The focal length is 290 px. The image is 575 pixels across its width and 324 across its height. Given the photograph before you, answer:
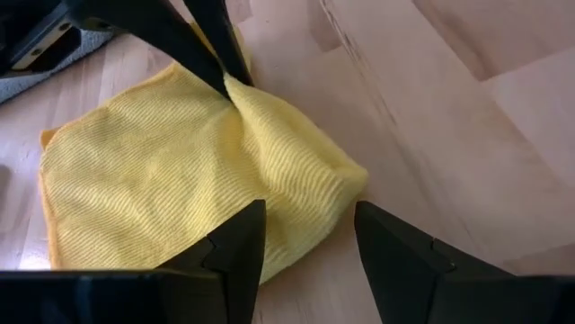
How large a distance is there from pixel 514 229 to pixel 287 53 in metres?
0.14

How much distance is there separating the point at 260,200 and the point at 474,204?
0.08 meters

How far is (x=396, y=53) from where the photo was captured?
147 mm

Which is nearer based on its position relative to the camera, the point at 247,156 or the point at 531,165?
the point at 531,165

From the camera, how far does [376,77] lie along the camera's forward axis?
14.5cm

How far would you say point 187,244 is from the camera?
13.2 cm

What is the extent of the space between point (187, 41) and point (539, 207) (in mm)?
155

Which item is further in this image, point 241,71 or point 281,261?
point 241,71

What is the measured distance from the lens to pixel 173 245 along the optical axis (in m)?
0.14

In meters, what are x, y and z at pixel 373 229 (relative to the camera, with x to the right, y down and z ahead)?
(0.025, 0.019, 0.086)

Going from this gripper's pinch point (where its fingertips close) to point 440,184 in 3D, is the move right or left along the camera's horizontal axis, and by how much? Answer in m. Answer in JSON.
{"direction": "right", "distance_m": 0.049}

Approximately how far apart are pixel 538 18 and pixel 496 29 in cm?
1.7

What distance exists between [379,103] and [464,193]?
0.178 feet

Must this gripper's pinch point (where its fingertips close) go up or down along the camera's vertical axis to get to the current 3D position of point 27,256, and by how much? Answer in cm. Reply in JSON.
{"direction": "down", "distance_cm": 3.5}

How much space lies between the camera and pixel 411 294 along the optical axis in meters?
0.07

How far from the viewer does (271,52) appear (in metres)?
0.18

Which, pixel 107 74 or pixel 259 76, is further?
pixel 107 74

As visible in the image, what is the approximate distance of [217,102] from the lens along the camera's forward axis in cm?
16.0

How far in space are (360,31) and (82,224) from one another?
0.611 ft

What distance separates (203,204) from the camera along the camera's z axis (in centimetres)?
13.3

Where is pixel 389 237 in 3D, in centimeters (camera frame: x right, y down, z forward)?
(2.6, 1.9, 7.7)

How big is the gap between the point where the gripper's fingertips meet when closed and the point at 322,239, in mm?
14

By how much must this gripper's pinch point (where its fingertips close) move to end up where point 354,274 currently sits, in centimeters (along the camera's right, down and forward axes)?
(1.4, 2.2, -0.1)

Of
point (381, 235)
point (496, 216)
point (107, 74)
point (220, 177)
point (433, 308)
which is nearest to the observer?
point (433, 308)

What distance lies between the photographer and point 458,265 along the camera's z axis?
0.06 metres

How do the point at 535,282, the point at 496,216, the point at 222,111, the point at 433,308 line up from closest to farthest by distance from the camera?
the point at 535,282 < the point at 433,308 < the point at 496,216 < the point at 222,111

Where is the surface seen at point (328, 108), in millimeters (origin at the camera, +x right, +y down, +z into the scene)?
(19, -28, 146)
